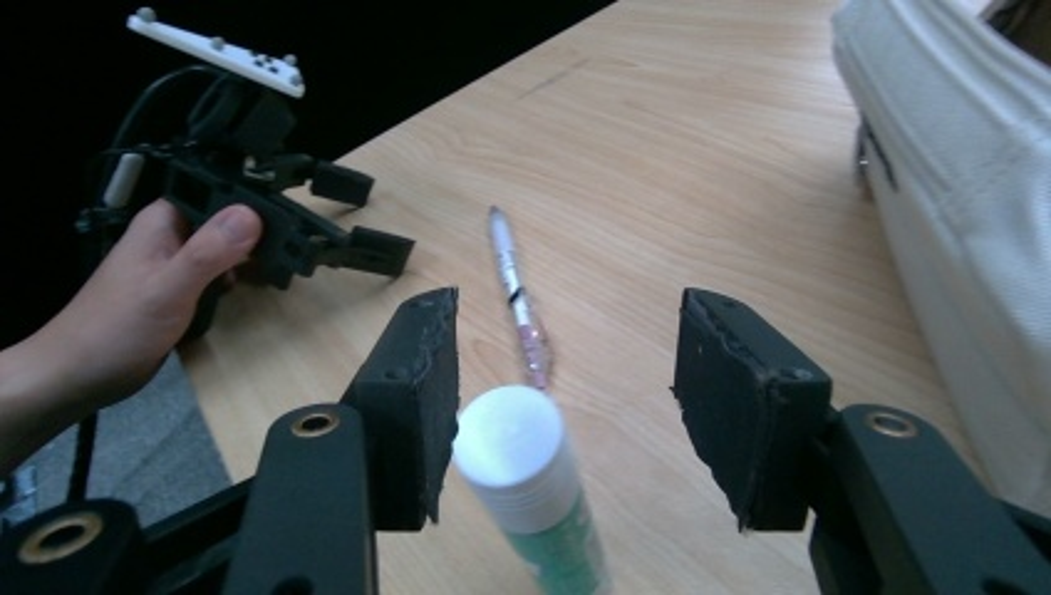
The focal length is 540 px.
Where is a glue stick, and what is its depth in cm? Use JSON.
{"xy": [511, 449], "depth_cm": 11.5}
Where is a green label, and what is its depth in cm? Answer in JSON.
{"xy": [558, 551], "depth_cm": 13.6}
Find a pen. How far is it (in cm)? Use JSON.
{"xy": [531, 328], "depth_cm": 26.0}
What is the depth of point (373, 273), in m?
0.333
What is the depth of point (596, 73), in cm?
46.1
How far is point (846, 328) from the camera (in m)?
0.228
